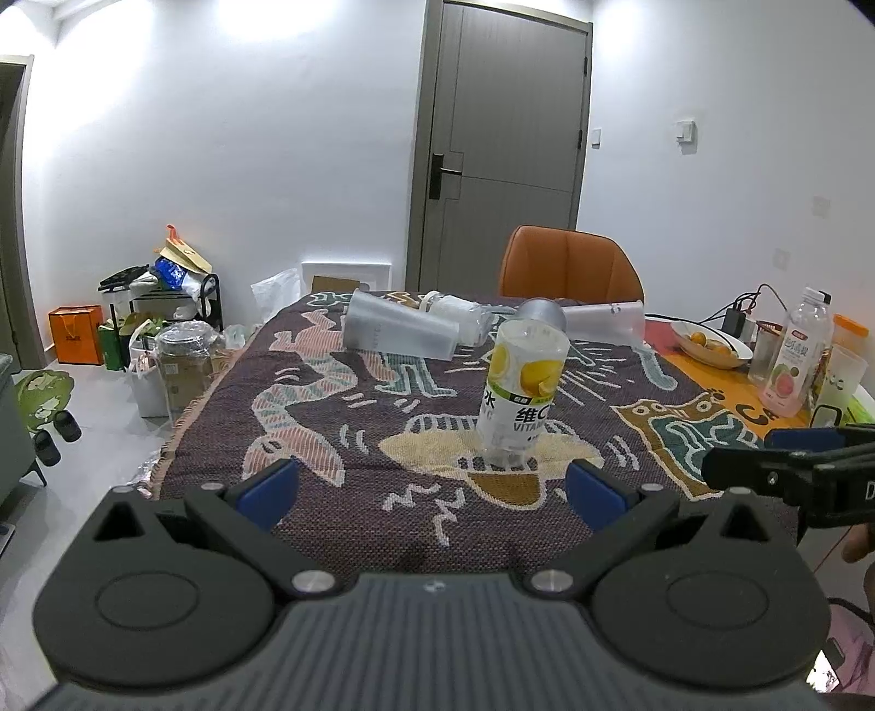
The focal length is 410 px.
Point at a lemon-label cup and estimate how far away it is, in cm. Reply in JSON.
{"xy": [530, 351], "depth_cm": 30.6}
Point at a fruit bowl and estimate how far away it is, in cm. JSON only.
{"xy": [724, 361], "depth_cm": 64.1}
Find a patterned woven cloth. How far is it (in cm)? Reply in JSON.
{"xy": [399, 490], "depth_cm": 32.9}
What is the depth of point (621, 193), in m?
1.54
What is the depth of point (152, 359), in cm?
138.9
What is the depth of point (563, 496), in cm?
33.7
